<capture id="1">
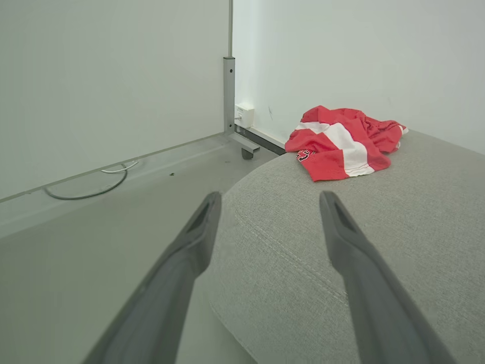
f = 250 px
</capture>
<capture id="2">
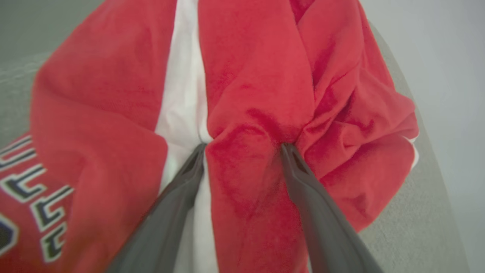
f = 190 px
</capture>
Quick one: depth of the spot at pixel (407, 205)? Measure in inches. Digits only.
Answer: 5.8
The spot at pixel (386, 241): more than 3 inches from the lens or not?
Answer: yes
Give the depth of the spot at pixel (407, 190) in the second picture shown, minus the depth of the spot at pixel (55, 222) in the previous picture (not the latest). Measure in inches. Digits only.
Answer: -19.1
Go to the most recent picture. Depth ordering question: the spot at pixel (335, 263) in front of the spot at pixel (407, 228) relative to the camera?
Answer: yes
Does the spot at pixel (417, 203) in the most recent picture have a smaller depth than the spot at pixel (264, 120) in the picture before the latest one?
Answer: yes
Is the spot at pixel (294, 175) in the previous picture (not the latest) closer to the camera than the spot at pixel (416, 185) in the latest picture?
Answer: no
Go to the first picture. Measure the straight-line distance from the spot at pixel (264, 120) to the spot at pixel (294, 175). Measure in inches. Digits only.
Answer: 28.5
